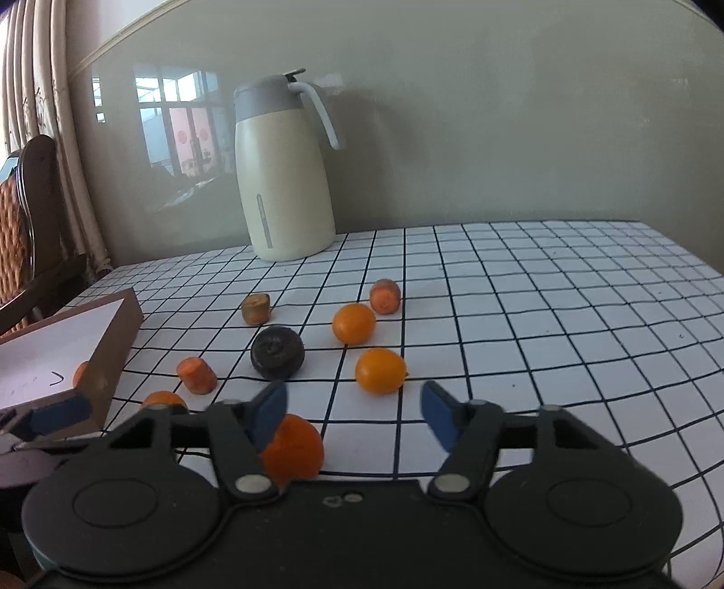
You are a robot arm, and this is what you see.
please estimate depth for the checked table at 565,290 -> approximately 30.0 centimeters
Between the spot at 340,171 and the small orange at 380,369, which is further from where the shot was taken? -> the spot at 340,171
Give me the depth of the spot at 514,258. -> approximately 38.2 centimeters
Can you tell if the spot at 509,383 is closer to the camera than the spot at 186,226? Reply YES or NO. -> YES
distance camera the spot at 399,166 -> approximately 51.9 centimeters
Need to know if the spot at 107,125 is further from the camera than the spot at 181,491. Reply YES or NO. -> YES
